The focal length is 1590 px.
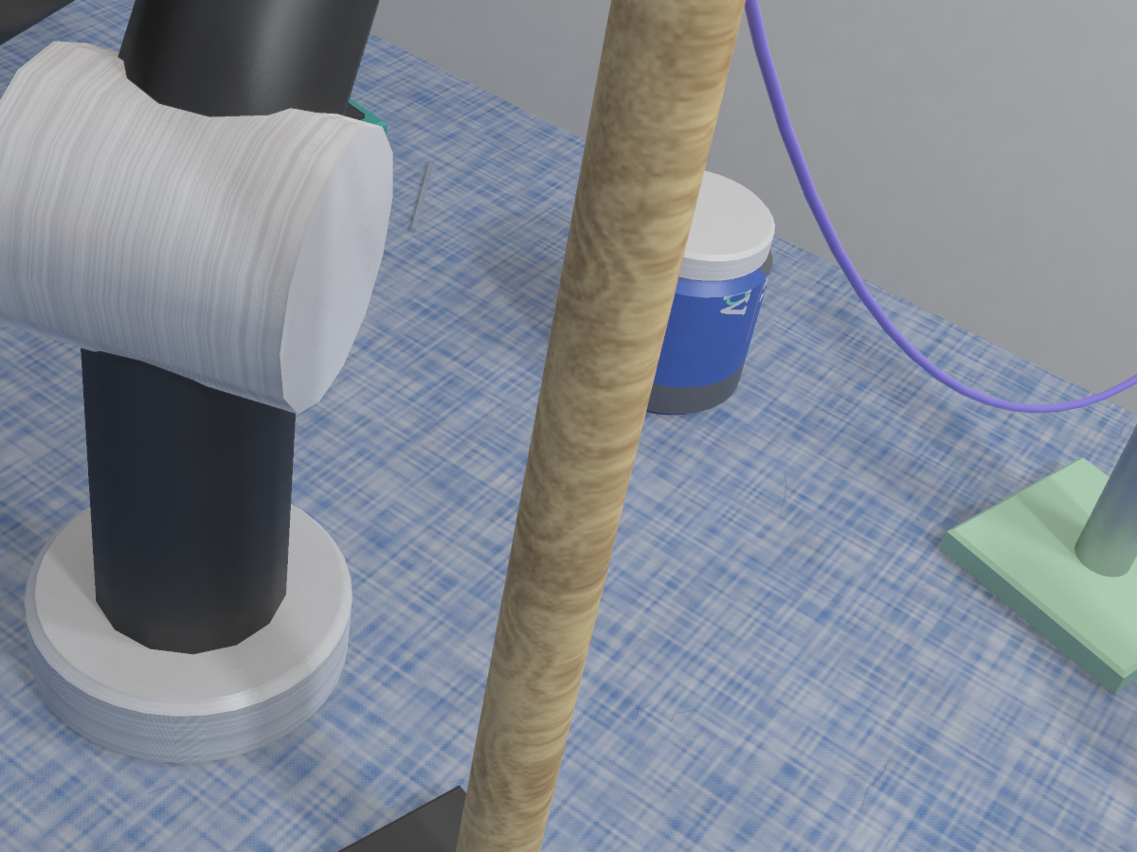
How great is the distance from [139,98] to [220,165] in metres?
0.04

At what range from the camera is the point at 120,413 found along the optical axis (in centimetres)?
51.1

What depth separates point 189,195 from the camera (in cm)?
45.4

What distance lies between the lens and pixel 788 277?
0.89 m

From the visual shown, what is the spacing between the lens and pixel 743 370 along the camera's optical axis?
81.6 cm

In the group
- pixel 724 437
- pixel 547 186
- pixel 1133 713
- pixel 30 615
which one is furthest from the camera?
pixel 547 186

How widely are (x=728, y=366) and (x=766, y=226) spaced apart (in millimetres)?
70

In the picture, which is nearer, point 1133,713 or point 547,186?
point 1133,713

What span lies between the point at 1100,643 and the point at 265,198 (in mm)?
422

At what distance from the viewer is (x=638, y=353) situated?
0.35m

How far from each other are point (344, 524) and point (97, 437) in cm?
17.6

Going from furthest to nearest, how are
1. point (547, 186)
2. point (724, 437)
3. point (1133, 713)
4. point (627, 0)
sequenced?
point (547, 186), point (724, 437), point (1133, 713), point (627, 0)

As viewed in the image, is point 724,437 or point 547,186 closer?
point 724,437

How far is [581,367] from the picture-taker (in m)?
0.36

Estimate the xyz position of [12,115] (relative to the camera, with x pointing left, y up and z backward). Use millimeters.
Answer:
(161, 90, -463)

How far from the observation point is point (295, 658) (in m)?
0.59

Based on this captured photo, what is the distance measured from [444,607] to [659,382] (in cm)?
16.6

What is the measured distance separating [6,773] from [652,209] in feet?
1.21

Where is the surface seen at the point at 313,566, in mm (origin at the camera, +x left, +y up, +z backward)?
(100, -55, -622)

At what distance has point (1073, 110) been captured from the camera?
41.33 inches

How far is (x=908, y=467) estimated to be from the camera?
778 mm

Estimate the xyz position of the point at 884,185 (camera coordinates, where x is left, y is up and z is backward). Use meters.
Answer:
(-0.230, 0.175, -1.159)

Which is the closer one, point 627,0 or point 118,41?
point 627,0
